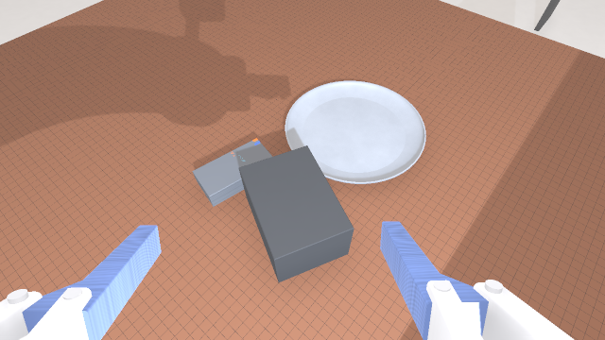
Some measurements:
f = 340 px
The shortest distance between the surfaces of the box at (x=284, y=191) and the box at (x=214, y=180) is 1.3 cm.
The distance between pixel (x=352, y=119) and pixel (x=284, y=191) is 20.5 cm.
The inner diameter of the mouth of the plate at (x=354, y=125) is 19.8 cm.
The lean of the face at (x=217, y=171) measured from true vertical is 90°.
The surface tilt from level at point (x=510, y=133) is 0°.
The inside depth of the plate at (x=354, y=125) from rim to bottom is 1.3 cm.
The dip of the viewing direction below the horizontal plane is 53°.
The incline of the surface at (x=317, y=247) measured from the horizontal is 89°.
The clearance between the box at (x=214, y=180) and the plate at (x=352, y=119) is 2.9 cm.
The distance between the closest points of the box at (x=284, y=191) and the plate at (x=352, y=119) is 0.5 cm.
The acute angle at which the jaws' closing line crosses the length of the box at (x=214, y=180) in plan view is 34°.
